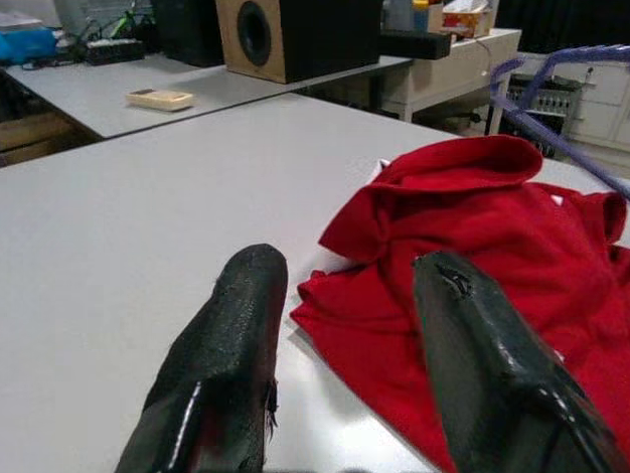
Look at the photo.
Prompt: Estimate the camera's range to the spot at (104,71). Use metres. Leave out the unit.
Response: 0.891

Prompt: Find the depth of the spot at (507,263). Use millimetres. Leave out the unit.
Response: 206

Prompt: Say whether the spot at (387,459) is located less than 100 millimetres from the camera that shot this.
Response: nope

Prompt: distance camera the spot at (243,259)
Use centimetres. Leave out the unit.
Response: 8.7

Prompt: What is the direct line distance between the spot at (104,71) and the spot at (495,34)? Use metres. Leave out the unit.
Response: 0.958

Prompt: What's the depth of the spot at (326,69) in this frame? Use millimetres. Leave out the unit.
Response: 788

